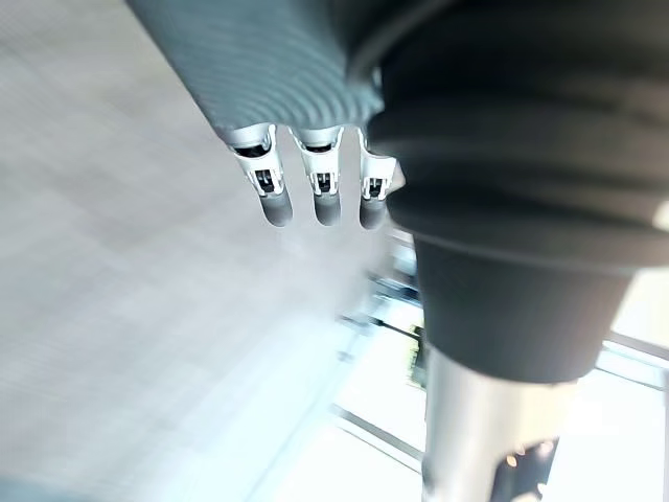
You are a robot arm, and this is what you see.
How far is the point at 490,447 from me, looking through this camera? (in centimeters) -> Roughly 9.9 centimeters.
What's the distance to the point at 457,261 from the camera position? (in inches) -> Roughly 3.1 inches.
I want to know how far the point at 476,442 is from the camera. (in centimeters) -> Roughly 10.0 centimeters.
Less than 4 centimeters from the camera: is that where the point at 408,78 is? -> No.
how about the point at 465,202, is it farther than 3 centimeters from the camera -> Yes.
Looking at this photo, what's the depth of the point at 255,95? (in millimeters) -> Roughly 82 millimeters.
